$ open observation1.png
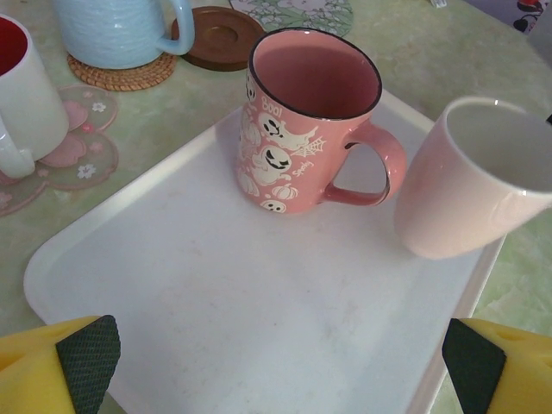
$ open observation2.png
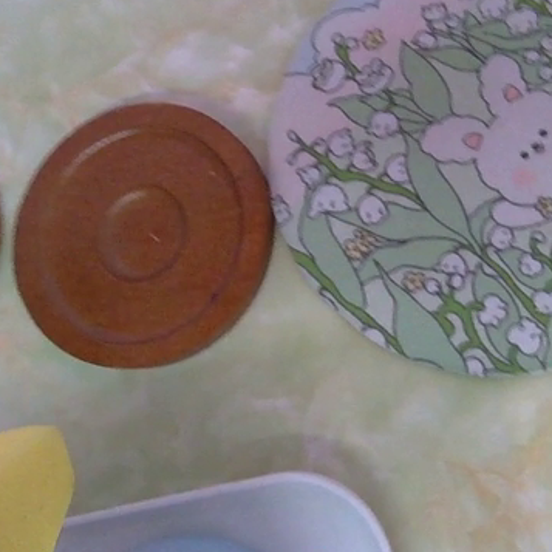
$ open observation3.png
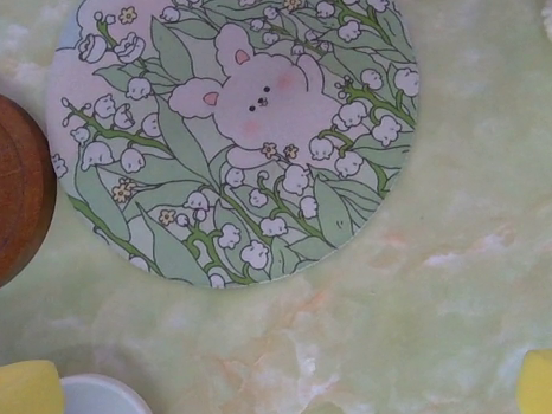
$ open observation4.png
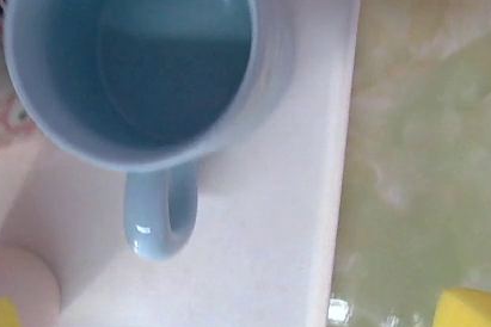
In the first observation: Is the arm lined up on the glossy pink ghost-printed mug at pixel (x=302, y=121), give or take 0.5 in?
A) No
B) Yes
A) No

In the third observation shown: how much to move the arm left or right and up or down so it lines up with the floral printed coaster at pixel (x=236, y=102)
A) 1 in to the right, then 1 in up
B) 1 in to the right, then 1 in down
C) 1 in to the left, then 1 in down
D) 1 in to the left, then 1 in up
D) 1 in to the left, then 1 in up

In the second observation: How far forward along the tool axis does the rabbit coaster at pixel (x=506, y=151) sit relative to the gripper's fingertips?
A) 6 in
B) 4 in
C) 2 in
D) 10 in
A) 6 in

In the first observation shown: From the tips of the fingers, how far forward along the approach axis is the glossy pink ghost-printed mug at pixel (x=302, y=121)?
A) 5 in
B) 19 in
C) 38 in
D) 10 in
A) 5 in

